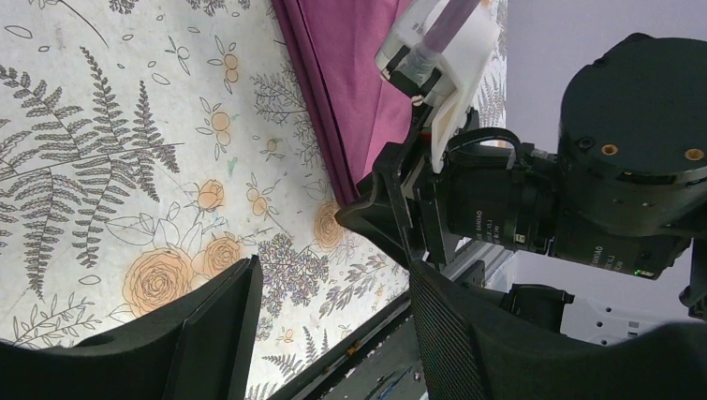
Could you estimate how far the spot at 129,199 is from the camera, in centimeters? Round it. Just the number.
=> 20
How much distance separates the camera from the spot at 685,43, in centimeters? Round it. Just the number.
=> 14
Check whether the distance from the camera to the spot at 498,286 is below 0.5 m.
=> No
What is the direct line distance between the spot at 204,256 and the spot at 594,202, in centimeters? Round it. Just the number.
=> 20
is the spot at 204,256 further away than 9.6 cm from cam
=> Yes
